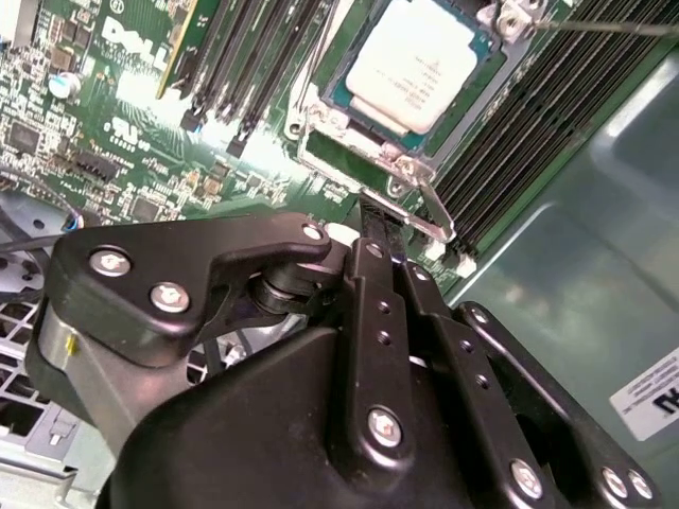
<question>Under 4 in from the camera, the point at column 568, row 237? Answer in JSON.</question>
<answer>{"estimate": false}</answer>
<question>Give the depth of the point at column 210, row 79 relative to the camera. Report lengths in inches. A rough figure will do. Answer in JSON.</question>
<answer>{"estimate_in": 7}</answer>
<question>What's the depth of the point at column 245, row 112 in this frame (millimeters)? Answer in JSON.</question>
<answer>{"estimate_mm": 181}</answer>
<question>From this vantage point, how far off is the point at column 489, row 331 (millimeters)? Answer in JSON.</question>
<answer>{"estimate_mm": 112}</answer>
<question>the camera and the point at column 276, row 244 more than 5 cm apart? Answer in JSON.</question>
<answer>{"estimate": true}</answer>
